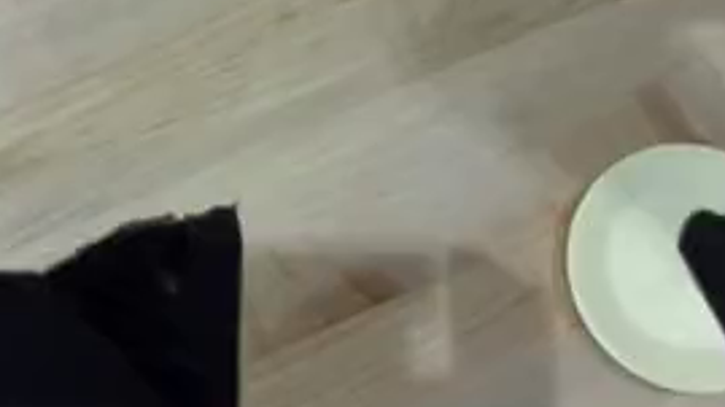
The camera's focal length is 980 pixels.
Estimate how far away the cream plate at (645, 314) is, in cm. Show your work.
Actual size ≈ 11.2 cm
Opposite edges: (637, 376), (707, 150)
Size in pixels = √((707 − 637)² + (376 − 150)²) = 237 px
Depth = focal length × actual size / size in pixels = 980 × 11.2 / 237 = 46.3 cm
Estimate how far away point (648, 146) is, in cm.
47.3
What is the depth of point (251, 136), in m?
0.473
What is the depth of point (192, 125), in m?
0.474
